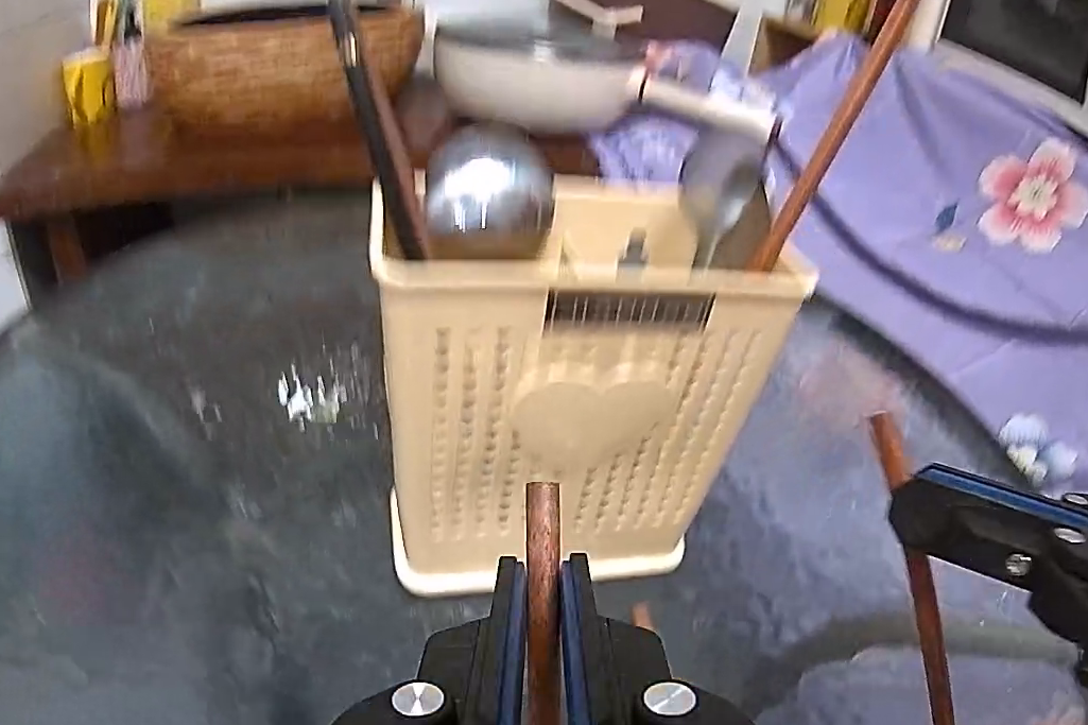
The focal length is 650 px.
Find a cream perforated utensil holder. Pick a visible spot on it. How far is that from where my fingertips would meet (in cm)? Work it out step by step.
Where the fingertips would meet: pixel (545, 575), depth ≈ 13.1 cm
Cream perforated utensil holder: pixel (584, 392), depth ≈ 21.0 cm
Ahead = object depth - fingertip depth = 21.0 - 13.1 = 7.9 cm
Right of the fingertips ≈ 1.2 cm
Down from the fingertips ≈ -3.9 cm
Distance = √(ahead² + right² + down²) = √(7.9² + 1.2² + (-3.9)²) = 8.9 cm
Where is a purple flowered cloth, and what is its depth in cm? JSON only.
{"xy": [1023, 222], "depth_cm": 62.8}
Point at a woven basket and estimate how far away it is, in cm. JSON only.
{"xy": [281, 64], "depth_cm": 61.5}
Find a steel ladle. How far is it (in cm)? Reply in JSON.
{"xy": [488, 202], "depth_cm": 22.2}
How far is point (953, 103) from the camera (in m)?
0.737
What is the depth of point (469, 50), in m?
0.693
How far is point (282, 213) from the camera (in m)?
0.539
